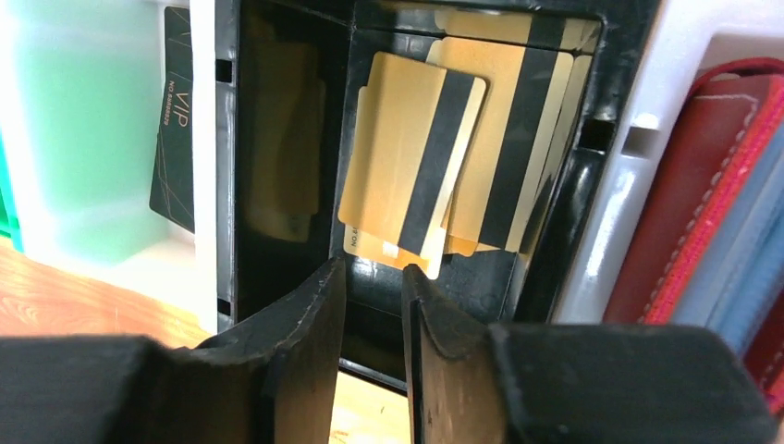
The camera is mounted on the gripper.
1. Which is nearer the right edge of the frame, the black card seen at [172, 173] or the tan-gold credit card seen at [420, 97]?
the tan-gold credit card
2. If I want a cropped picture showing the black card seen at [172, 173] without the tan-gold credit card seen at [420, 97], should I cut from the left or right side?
right
